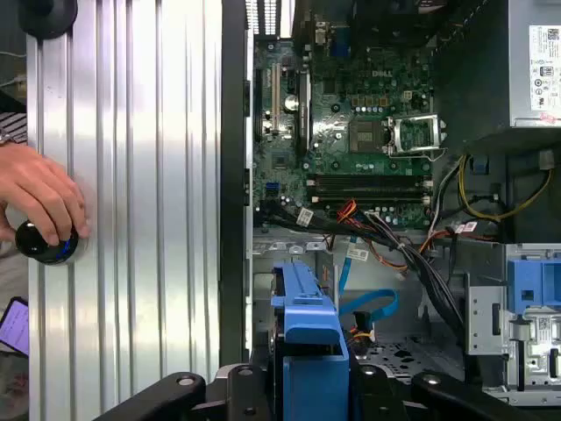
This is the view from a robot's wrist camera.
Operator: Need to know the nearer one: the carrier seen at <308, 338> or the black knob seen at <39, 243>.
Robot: the carrier
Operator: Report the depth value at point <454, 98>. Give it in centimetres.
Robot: 40.8 centimetres
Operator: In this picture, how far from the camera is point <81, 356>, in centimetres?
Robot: 45.9 centimetres
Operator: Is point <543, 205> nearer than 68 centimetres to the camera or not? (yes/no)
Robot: yes
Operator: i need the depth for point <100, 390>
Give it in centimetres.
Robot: 45.8 centimetres
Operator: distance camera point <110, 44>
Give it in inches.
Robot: 18.5 inches
